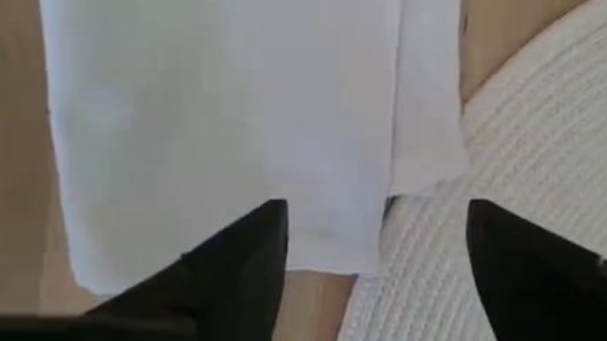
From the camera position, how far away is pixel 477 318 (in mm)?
175

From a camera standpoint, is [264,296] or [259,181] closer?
[264,296]

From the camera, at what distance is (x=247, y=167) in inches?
5.87

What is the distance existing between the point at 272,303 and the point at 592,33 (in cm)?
15.4

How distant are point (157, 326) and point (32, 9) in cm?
11.4

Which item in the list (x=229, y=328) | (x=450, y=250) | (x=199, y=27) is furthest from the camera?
(x=450, y=250)

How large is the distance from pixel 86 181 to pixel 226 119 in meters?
0.044

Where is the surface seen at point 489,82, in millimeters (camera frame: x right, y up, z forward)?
(66, 32, 159)

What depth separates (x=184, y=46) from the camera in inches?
5.45

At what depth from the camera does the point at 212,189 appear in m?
0.148

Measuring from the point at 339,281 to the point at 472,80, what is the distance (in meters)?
0.085

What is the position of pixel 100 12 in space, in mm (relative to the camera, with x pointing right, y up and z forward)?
(-57, 45, 133)

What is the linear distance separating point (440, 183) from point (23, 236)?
5.19 inches

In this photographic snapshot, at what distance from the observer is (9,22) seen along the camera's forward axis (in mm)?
128

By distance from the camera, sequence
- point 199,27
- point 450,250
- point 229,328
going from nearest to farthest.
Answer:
point 229,328
point 199,27
point 450,250

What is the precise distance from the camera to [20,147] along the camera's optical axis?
13.5 cm

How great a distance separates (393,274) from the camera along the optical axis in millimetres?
166

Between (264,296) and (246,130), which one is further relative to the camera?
(246,130)

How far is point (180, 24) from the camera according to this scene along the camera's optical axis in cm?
13.7

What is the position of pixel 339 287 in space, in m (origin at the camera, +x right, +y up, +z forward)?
(0.013, -0.041, 0.164)

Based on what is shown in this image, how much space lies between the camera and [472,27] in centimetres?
15.6

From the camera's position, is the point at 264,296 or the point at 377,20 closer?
the point at 264,296

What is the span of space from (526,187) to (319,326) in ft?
0.300
